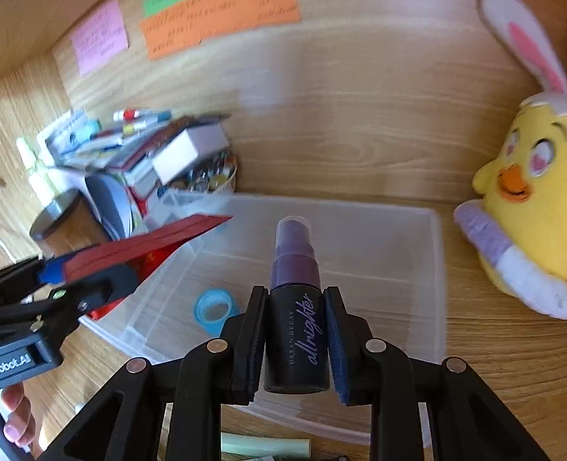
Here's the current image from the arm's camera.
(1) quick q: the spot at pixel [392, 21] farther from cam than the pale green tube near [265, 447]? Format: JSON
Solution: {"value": true}
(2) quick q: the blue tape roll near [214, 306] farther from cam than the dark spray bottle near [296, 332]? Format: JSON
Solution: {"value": true}
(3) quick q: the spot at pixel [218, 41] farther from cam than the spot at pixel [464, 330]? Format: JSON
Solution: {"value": true}
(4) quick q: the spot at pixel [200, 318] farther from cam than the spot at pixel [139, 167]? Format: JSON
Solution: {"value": false}
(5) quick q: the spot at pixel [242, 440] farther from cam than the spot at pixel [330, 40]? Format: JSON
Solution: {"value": false}
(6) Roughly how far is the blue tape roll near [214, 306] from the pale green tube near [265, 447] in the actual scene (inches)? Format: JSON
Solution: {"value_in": 5.1}
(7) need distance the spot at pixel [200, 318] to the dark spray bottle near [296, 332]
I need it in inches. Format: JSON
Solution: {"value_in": 5.8}
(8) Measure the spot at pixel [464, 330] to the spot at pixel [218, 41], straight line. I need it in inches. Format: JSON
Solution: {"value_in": 14.9}
